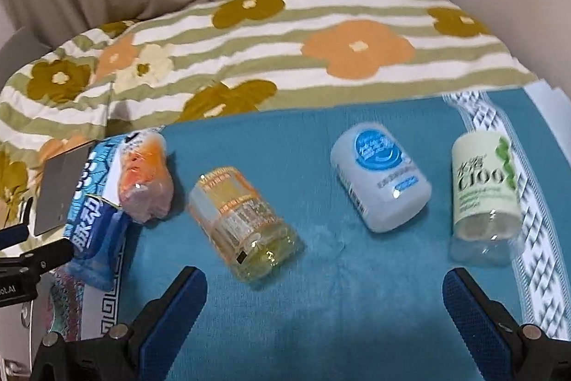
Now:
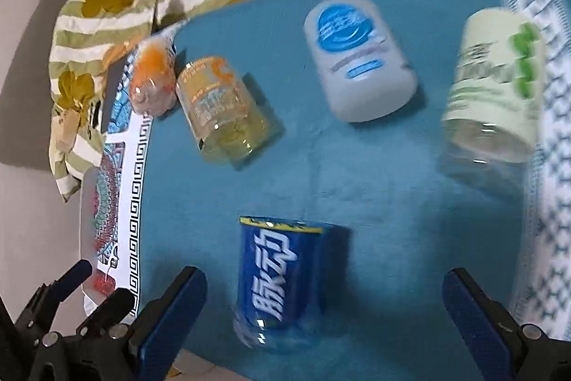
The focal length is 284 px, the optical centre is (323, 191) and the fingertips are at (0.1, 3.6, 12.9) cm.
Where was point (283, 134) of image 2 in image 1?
[305, 251]
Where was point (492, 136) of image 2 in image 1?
[497, 221]
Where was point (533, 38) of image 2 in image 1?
[507, 147]
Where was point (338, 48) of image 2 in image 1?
[380, 167]
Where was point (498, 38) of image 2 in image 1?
[487, 152]
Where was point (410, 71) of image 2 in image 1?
[430, 184]
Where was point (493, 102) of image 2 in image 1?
[497, 197]
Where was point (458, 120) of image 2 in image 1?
[474, 215]
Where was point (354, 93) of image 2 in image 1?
[397, 204]
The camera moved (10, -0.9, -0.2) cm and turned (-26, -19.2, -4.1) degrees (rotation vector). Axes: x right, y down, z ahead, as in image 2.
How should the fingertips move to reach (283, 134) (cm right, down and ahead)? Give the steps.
In image 1: (305, 251)
Lens distortion: small
With the camera's turn undone = (305, 251) rotated by (26, 19.2, 4.1) degrees = (404, 121)
Shift in x = 404 - 283 = 121 px
Pixels from centre = 404 - 323 = 81 px
Depth = (focal length · move right - pixels from centre · move ahead) / shift = (284 · 10 - 81 · (-0.2)) / 121 = (2840 - (-16.2)) / 121 = 2856.2 / 121 = 23.6 cm
Right of the camera = (x - centre x) · depth / focal length = (283 - 323) · 23.6 / 284 = -3.3 cm
Down from the camera = (y - centre y) · depth / focal length = (134 - 191) · 23.6 / 284 = -4.7 cm
Offset = (right, down, depth) - fingertips = (-3.3, -4.7, 23.6) - (0.1, 3.6, 12.9) = (-3.4, -8.3, 10.7) cm
If I closed now, would that point be between the fingertips? no
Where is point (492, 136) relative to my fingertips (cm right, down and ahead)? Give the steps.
In image 1: (497, 221)
Lens distortion: too large to triangulate
Depth ≈ 12.9 cm
Right of the camera ≈ 9.0 cm
Down from the camera ≈ -2.9 cm
Offset = (right, down, depth) - fingertips = (9.0, -2.9, 12.9) - (0.1, 3.6, 12.9) = (8.9, -6.5, 0.0) cm
If I closed now, would that point be between the fingertips? no
